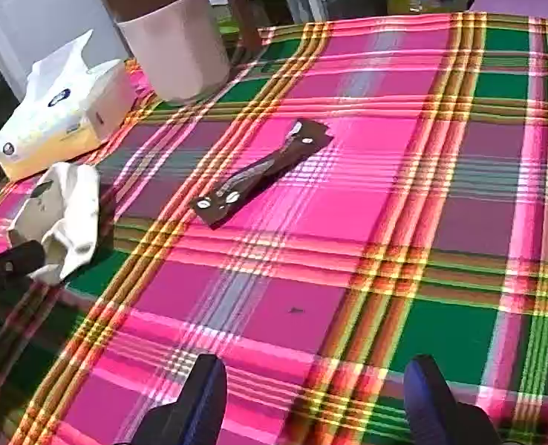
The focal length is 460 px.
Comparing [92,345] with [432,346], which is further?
[92,345]

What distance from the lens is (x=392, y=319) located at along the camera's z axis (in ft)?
0.59

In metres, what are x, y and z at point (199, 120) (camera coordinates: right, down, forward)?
(-0.061, -0.083, 0.364)

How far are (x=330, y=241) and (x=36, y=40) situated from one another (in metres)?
1.34

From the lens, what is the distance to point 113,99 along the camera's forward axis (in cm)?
40.9

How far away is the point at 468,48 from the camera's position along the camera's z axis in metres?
0.32

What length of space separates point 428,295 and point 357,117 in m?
0.15

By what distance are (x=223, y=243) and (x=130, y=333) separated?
2.78 inches

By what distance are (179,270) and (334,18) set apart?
96.0 centimetres

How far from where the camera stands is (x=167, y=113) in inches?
15.87

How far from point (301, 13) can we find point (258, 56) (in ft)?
2.05

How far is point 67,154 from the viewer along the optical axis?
394 mm

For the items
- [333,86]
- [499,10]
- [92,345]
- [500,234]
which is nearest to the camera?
[500,234]

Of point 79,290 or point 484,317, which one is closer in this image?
point 484,317

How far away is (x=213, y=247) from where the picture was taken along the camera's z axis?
0.822 ft

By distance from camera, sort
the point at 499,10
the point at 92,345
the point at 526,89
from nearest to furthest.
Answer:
the point at 92,345 < the point at 526,89 < the point at 499,10

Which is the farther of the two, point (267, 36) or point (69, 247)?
point (267, 36)

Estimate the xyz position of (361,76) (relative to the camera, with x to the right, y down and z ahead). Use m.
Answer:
(0.065, -0.112, 0.333)

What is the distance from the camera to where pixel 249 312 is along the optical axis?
209mm

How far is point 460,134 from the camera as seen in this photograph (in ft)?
0.82

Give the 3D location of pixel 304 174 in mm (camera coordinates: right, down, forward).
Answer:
(18, -29, 270)

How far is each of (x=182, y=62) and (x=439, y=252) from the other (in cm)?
27.9

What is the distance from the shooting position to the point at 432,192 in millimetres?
225
